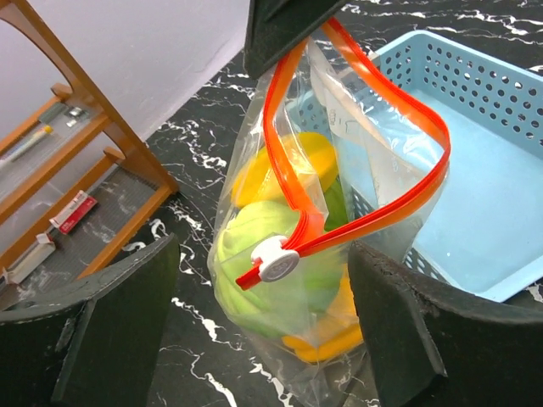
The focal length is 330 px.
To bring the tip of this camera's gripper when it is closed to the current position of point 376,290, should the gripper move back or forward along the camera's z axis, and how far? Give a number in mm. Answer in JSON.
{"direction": "back", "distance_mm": 40}

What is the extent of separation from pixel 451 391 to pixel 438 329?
0.040 feet

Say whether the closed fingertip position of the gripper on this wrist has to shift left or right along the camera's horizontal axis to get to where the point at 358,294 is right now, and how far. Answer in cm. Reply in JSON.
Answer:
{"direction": "right", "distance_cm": 3.8}

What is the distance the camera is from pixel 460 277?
1.014 feet

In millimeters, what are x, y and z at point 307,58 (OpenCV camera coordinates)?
(28, -98, 220)

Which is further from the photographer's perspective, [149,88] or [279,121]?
[149,88]

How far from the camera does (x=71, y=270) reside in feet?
1.56

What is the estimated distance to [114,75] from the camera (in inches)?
21.83

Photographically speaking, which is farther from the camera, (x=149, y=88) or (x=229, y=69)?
(x=229, y=69)

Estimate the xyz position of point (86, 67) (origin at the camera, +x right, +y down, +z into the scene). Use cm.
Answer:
(-28.3, -21.8, 51.9)

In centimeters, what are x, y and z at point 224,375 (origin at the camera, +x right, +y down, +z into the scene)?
(-4.1, 16.8, 32.7)

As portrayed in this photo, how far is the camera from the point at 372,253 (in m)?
0.12

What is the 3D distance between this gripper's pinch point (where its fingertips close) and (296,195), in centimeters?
5.7

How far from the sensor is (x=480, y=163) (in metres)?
0.37

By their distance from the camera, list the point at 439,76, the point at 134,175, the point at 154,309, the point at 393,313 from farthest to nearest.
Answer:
the point at 134,175
the point at 439,76
the point at 154,309
the point at 393,313

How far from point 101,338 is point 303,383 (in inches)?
10.49

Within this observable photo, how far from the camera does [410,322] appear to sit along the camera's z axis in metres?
0.08

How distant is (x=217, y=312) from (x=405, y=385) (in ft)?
1.00

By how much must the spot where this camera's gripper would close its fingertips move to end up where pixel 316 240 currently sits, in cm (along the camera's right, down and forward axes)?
(2.7, -0.2, 1.1)

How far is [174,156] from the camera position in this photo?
1.821 feet

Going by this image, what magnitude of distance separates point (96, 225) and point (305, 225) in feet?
1.45

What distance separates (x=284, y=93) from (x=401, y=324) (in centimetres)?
17.2

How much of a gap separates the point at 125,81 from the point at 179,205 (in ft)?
0.85

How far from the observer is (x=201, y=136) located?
564 mm

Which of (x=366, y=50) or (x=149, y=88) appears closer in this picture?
(x=366, y=50)

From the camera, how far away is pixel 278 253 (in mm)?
162

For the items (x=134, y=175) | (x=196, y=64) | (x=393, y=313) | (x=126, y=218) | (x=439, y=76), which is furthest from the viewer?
(x=196, y=64)
